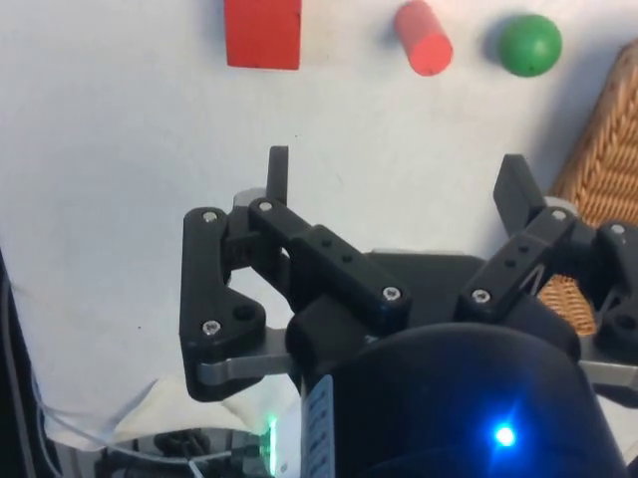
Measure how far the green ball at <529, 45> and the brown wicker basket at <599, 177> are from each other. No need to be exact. 165 mm.
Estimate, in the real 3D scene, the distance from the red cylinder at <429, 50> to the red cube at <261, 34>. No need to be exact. 108 mm.
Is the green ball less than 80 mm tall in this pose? Yep.
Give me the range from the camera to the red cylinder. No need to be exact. 393 mm.
